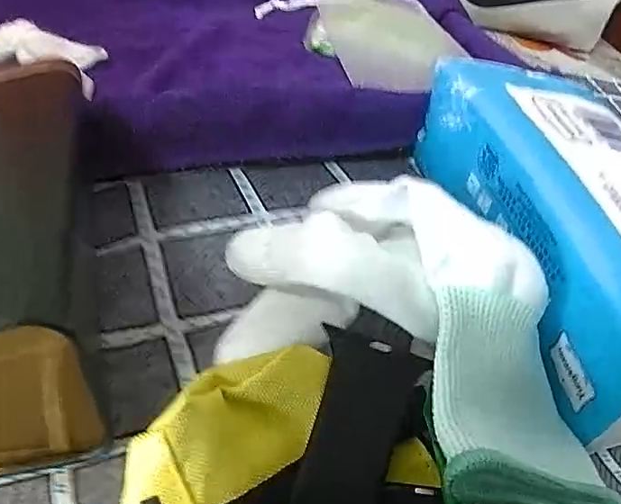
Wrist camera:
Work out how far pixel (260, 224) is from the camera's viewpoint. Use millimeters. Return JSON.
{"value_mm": 211}

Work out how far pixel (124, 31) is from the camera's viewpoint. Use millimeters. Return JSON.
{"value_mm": 316}

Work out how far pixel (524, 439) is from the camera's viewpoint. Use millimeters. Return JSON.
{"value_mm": 125}

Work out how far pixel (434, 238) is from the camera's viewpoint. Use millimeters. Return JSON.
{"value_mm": 147}

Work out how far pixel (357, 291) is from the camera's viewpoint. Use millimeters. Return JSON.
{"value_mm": 146}

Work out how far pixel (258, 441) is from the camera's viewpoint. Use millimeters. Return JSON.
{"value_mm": 122}

